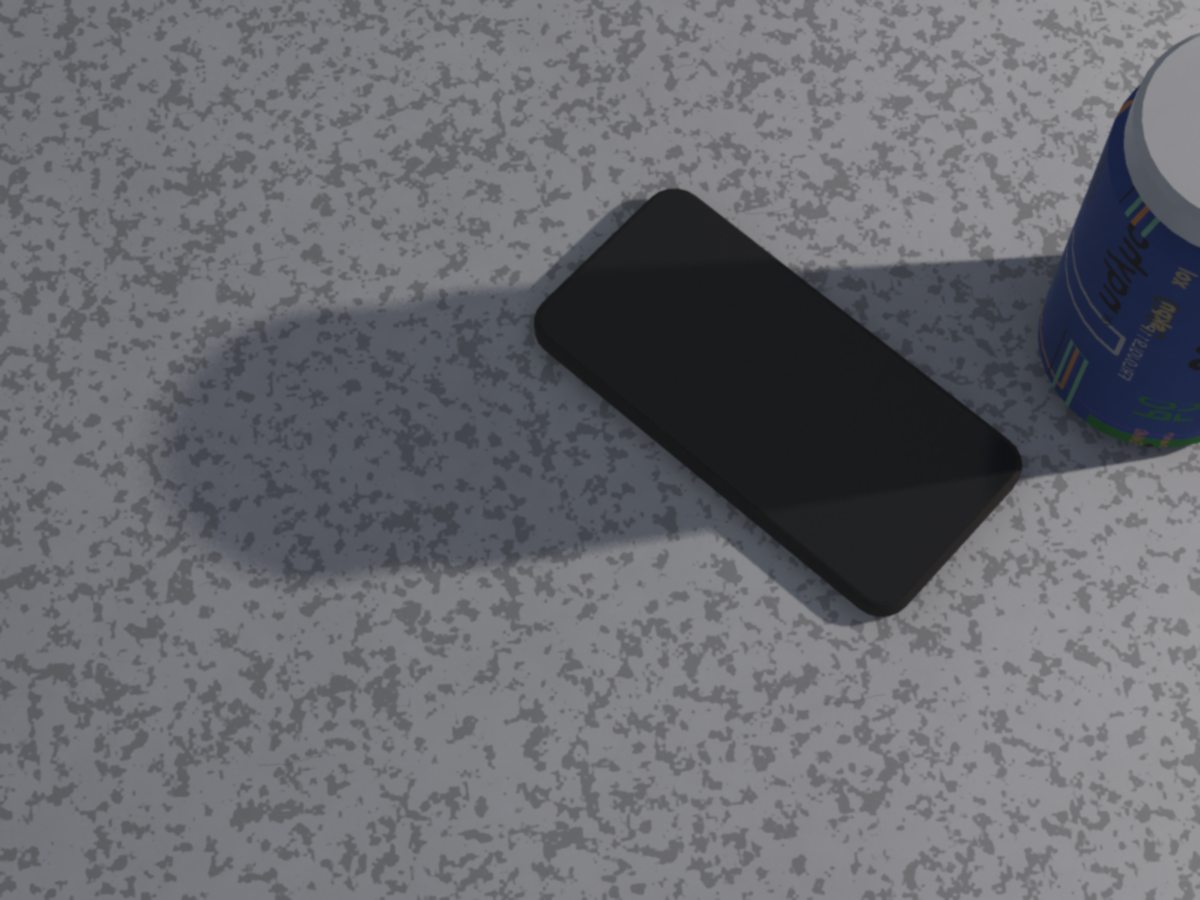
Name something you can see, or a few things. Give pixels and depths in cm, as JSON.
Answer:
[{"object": "phone", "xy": [779, 400], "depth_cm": 70.6}]

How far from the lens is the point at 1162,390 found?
2.191 feet

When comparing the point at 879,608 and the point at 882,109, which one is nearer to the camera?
the point at 879,608

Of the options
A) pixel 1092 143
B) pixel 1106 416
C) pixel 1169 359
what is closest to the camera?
pixel 1169 359

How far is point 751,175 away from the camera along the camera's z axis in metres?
0.747

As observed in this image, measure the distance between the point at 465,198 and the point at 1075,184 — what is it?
0.646 ft

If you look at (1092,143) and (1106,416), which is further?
(1092,143)

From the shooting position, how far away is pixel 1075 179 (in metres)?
0.747

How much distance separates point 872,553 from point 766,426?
0.168ft

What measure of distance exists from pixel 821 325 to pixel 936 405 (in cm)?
4.4

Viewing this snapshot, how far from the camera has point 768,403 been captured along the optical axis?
70.5 centimetres

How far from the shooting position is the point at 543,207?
742mm

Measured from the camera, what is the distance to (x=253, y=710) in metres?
0.674

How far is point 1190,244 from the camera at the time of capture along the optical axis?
60.5cm

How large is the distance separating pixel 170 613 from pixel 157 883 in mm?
81

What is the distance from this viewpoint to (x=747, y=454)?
69.8cm

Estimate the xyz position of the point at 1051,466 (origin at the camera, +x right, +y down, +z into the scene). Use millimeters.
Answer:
(138, 5, 706)

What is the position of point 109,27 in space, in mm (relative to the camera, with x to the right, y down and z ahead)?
(-163, -141, 769)
